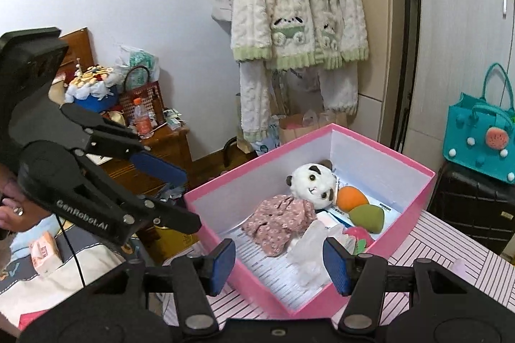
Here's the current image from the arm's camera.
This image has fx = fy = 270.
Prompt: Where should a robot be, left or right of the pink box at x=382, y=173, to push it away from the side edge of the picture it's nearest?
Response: right

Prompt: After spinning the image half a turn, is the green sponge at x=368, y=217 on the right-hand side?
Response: no

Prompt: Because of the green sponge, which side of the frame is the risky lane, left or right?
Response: right

